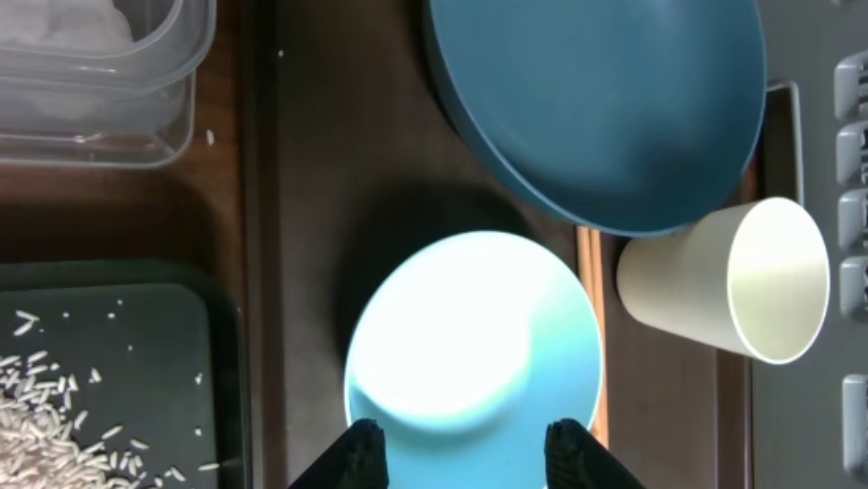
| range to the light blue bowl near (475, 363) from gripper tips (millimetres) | 163 |
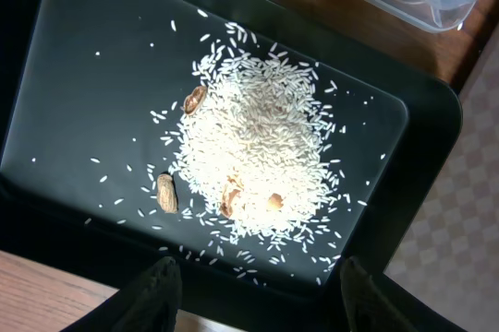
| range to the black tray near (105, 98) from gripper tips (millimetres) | 161 |
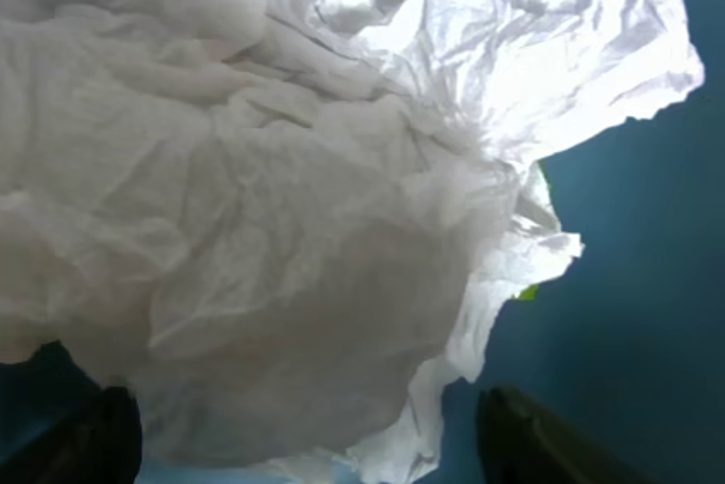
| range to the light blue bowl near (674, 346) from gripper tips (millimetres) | 79 |
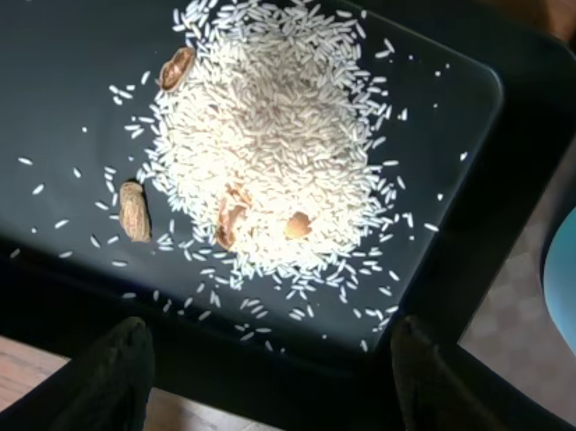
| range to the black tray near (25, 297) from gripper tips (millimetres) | 150 |
